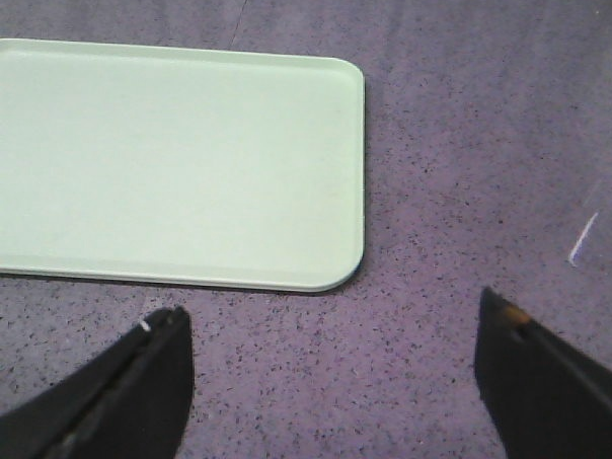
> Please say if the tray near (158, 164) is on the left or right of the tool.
Left.
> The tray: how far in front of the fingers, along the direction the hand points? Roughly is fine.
270 mm.
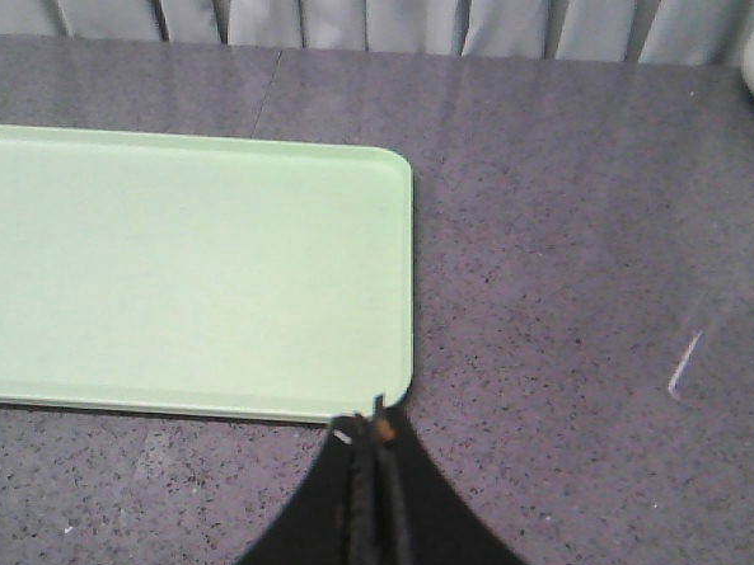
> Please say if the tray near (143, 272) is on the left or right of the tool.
Left.
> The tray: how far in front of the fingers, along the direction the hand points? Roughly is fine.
279 mm.
